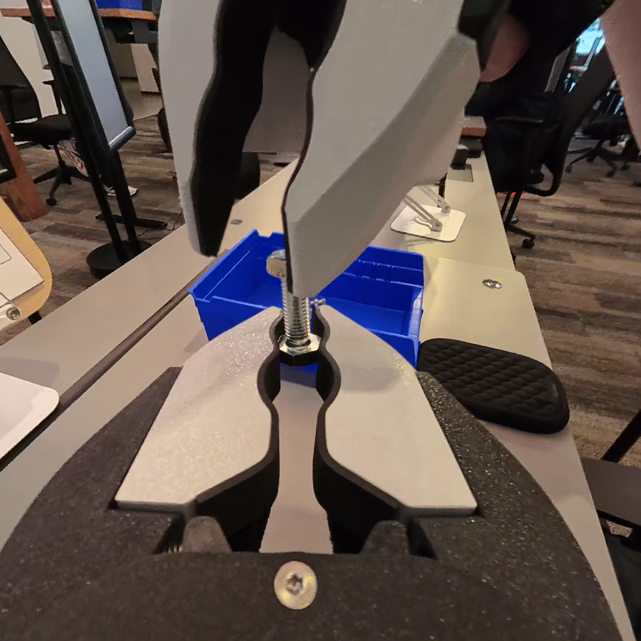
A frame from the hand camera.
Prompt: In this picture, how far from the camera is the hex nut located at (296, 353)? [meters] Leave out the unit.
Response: 0.109

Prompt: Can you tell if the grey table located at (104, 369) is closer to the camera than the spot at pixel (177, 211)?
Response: Yes

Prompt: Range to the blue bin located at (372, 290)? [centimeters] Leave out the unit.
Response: 60.7

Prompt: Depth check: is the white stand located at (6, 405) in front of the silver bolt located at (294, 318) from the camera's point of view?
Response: No

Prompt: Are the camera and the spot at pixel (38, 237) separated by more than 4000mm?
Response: No

